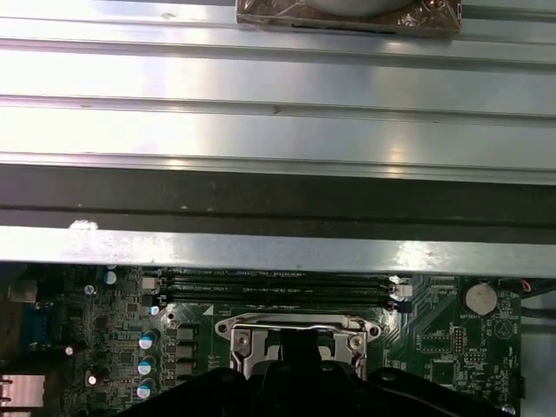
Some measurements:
Operator: depth check: the socket located at (253, 334) vs point (301, 94), which is farther
Robot: point (301, 94)
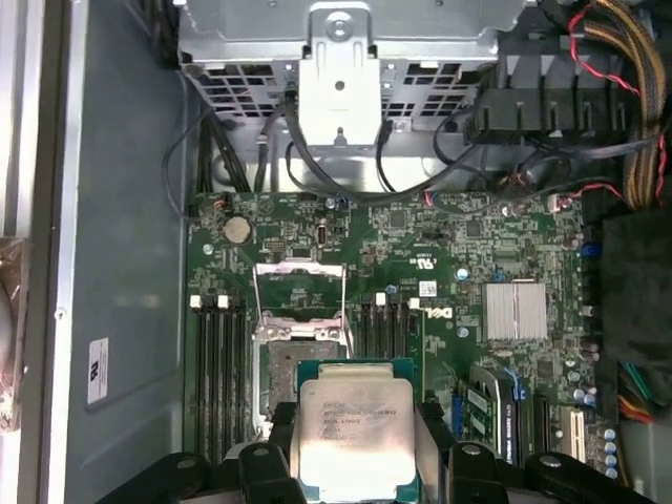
Operator: depth check: the cpu cover located at (299, 271) vs point (246, 20), which is farther
Robot: the cpu cover located at (299, 271)
